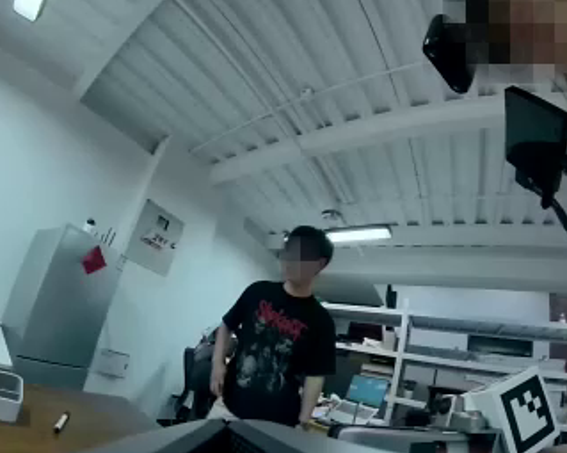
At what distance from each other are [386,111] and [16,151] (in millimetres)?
2805

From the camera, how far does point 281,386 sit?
41.64 inches

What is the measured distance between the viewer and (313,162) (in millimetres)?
2708

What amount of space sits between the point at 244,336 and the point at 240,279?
2359mm

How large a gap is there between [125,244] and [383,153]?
234.7 centimetres

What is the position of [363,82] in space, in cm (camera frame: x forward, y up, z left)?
(188.0, 101.8, -57.6)

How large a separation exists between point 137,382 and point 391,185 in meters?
3.08

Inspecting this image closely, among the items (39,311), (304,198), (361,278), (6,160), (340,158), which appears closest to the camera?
(39,311)

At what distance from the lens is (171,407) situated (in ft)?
6.84

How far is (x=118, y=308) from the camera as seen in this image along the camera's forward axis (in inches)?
72.74

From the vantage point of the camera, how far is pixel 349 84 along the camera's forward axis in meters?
1.87

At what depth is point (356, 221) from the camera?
348.4 centimetres

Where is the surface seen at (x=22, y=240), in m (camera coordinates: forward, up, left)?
(1.422, 0.007, 1.894)

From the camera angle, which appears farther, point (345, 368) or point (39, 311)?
point (345, 368)

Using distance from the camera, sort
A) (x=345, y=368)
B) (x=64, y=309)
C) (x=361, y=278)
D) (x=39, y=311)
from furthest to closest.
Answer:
(x=361, y=278) → (x=345, y=368) → (x=64, y=309) → (x=39, y=311)

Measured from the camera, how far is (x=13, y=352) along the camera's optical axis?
2.974 ft

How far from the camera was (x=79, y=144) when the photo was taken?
1932mm

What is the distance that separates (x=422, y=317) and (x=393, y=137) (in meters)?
1.77

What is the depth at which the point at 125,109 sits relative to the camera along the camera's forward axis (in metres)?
2.34

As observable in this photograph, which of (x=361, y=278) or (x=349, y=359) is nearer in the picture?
(x=349, y=359)

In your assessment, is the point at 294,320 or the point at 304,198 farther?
the point at 304,198

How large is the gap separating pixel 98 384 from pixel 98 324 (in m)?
0.68

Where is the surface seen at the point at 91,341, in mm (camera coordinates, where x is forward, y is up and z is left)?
(1340, -713, 1243)
